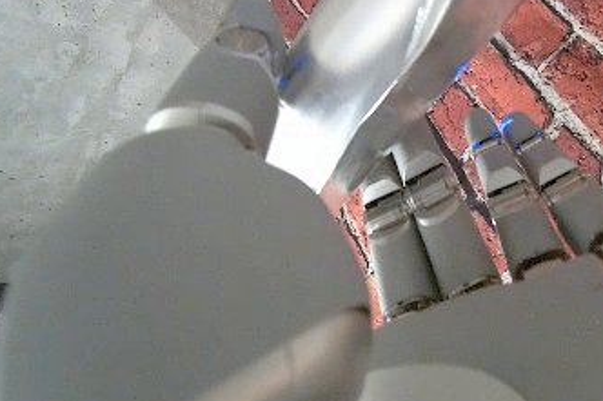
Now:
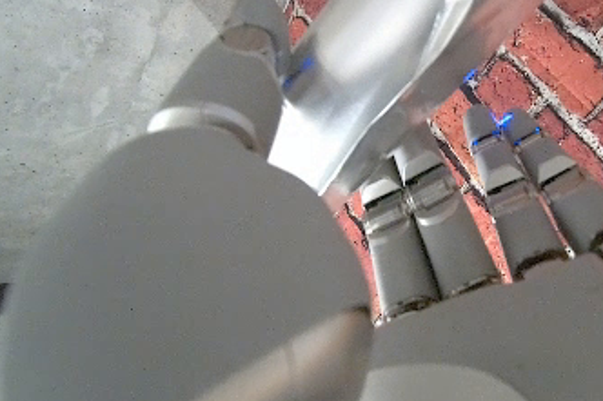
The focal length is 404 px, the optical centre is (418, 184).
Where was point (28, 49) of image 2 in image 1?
[3, 62]
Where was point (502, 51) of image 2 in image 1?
[455, 79]
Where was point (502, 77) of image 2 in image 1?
[454, 103]
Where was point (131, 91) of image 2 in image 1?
[108, 101]
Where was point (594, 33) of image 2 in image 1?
[536, 67]
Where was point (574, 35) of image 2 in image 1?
[519, 68]
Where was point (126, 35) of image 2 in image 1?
[101, 48]
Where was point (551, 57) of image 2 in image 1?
[497, 87]
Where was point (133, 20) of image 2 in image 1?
[108, 34]
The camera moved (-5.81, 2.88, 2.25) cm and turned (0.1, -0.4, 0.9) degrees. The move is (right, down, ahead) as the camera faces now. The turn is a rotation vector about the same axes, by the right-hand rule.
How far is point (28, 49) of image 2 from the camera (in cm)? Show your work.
In image 1: (3, 62)
Lens distortion: small, but non-square pixels can throw off triangulation
Depth ~ 70.2 cm
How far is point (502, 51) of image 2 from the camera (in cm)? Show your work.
In image 1: (455, 79)
Lens distortion: small, but non-square pixels can throw off triangulation
Depth ~ 53.8 cm
